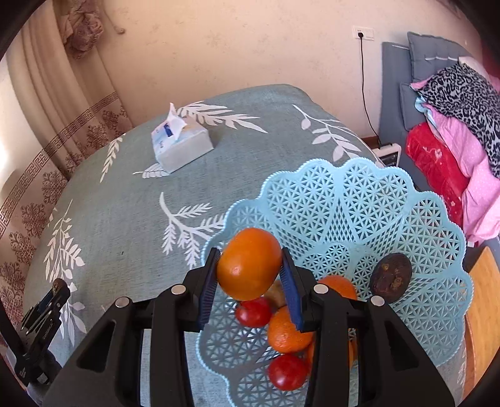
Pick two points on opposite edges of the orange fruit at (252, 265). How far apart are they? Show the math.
True size ≈ 3.3 cm
Opposite edges: (223, 251), (276, 277)
Size in pixels = sqrt((276 - 223)^2 + (277 - 251)^2) = 59 px
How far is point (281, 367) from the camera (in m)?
0.089
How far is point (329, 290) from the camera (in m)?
0.074
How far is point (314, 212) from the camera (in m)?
0.173
